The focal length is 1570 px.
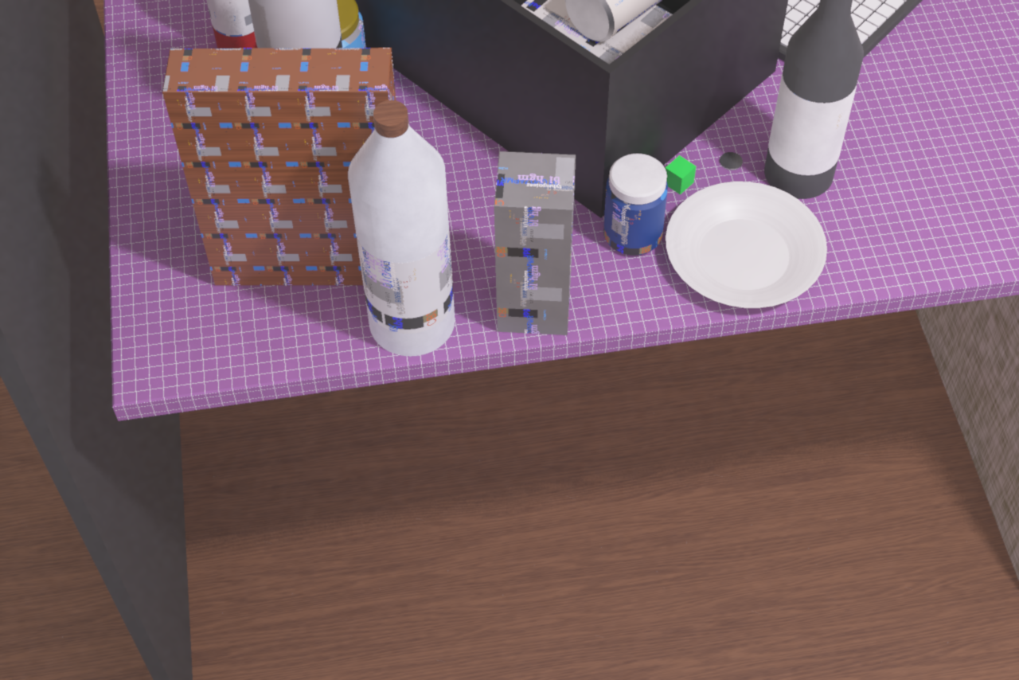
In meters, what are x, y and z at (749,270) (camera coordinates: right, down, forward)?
(0.251, -0.073, 1.640)

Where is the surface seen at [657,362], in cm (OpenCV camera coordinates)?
(24.6, 3.8, 259.6)

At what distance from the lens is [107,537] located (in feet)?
5.854

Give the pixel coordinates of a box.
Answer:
(275, 156)

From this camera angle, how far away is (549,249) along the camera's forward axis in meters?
1.485

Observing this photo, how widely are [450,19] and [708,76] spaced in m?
0.283

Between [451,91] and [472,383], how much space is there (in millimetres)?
896

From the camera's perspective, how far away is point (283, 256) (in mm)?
1598

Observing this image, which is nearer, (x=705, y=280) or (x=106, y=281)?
(x=705, y=280)

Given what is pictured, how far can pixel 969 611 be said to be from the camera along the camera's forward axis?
2.338m

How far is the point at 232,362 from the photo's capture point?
1.585 meters

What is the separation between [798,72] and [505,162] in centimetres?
32.1

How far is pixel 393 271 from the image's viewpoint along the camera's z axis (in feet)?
4.826

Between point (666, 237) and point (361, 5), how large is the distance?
45.1 cm

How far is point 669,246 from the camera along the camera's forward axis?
163.6 cm

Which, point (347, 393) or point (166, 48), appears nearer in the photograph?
point (166, 48)

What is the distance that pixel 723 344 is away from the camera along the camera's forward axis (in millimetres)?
2616
